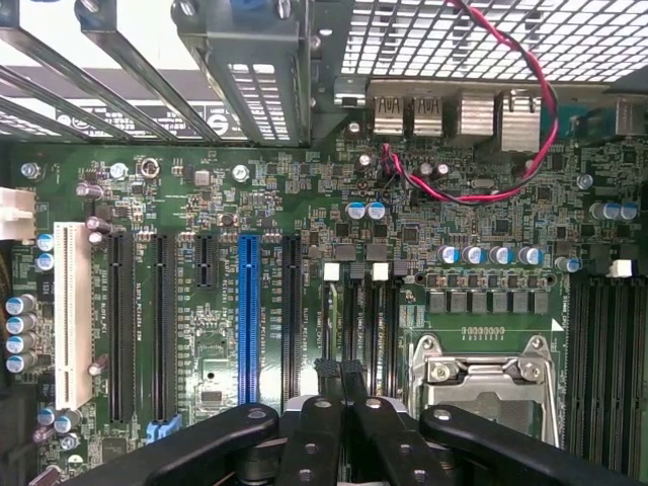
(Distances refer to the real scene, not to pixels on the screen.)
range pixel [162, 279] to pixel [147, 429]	2.8 inches
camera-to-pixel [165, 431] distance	7.2 inches
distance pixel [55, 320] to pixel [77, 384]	1.2 inches
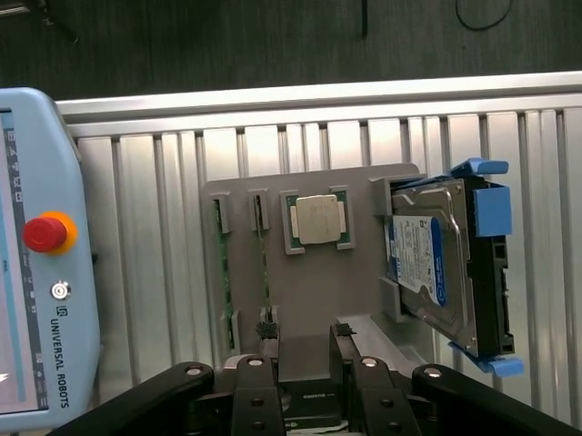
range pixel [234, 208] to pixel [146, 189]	3.4 inches
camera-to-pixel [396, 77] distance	47.6 inches
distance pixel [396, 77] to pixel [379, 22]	7.7 inches
